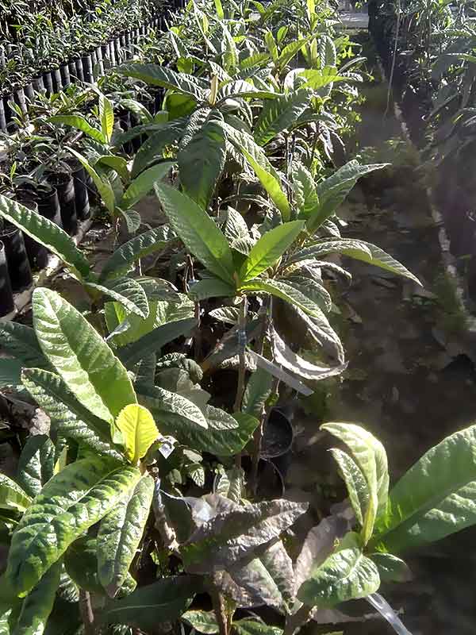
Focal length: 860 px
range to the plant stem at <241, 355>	4.8 ft
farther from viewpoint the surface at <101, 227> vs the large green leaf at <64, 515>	The surface at <101, 227>
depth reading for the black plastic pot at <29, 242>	10.5 ft
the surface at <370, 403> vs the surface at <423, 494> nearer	The surface at <423, 494>
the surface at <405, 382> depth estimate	8.6 ft
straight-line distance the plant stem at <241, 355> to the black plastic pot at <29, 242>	6.4 ft
